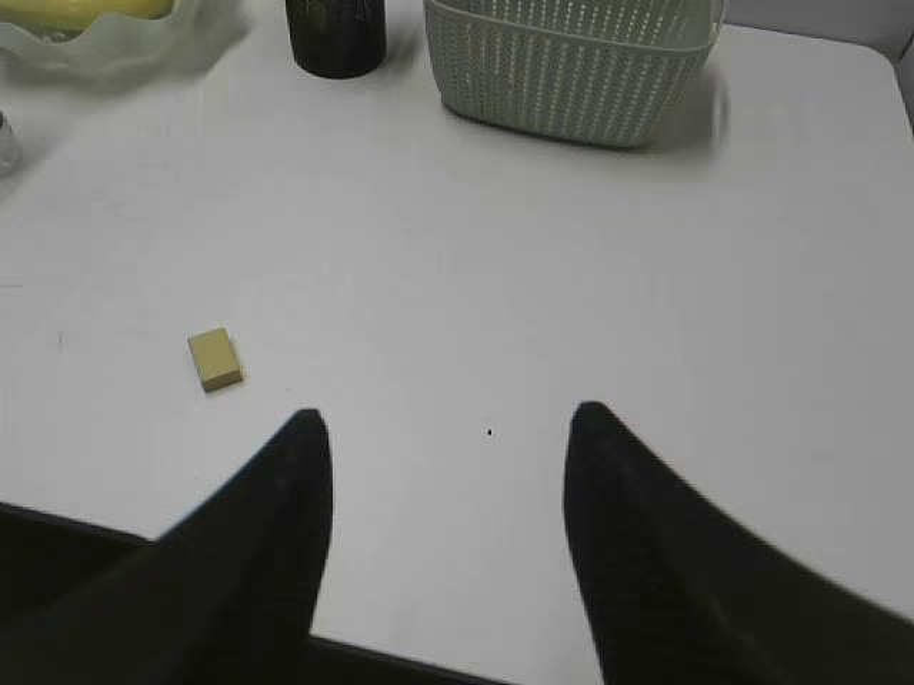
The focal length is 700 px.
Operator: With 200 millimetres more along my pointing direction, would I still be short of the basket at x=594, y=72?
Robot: Yes.
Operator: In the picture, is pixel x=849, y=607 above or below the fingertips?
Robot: Below.
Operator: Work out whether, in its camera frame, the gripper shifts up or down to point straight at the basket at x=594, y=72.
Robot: Up.
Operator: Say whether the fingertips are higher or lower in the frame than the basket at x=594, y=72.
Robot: Lower.
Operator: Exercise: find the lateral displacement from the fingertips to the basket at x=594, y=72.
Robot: Right 99 millimetres.
